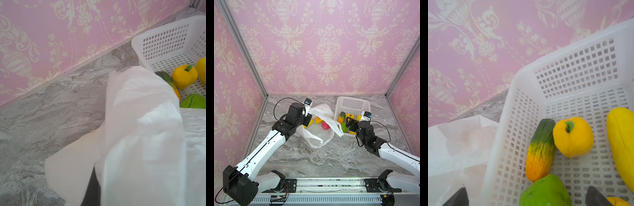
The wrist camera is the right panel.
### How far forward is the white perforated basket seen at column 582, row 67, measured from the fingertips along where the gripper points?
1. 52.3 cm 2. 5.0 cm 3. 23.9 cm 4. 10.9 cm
3

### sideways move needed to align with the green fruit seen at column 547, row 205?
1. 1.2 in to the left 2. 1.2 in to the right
2

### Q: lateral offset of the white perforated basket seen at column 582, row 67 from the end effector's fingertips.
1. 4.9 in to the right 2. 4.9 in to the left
1

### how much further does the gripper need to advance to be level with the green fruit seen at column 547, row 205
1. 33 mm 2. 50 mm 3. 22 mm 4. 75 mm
2

